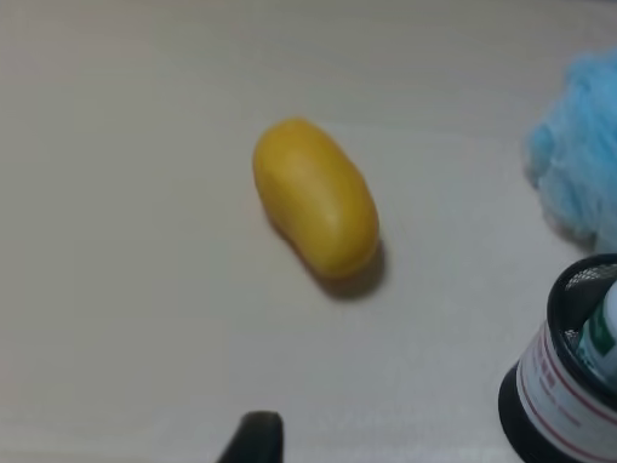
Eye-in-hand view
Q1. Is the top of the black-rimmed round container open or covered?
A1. Open at the top

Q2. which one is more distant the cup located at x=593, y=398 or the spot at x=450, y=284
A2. spot at x=450, y=284

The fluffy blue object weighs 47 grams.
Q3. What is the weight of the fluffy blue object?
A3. The fluffy blue object weighs 47 grams.

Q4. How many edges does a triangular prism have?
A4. Nine edges

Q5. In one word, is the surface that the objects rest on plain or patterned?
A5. Plain

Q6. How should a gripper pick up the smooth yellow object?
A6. Gently, across its narrower width

